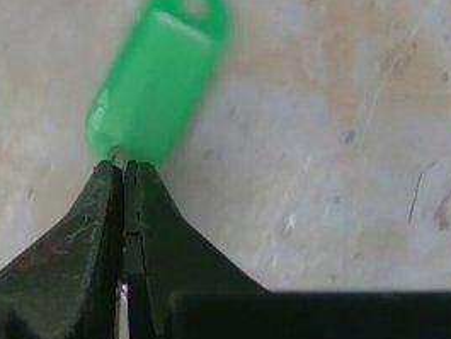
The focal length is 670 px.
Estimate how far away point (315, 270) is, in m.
0.161
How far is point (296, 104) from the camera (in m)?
0.161
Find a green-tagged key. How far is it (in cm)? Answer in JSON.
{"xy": [155, 86], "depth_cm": 15.8}
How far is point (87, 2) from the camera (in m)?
0.161
